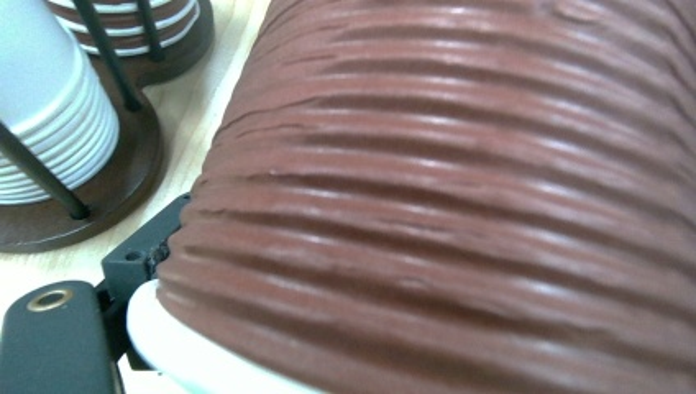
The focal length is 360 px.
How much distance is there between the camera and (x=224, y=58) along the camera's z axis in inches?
9.34

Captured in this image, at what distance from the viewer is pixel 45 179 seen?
0.131 meters

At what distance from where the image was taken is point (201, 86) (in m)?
0.223

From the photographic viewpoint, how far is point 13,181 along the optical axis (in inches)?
5.72

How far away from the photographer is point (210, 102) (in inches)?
8.64

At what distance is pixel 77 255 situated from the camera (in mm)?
166

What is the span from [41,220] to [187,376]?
15.5 cm

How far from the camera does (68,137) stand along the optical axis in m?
0.147

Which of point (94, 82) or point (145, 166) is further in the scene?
point (145, 166)

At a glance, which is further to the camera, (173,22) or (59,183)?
(173,22)

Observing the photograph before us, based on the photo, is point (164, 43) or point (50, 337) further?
point (164, 43)

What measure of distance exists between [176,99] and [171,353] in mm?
195

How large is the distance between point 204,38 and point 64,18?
7.2 centimetres

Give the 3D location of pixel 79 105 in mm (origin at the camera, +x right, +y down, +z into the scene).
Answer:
(-111, -38, 147)

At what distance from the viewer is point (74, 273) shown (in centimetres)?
16.3

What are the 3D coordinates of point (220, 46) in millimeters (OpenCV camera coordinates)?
(-86, -102, 241)

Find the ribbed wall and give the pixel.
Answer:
[450,204]

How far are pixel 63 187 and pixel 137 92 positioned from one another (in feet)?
0.243
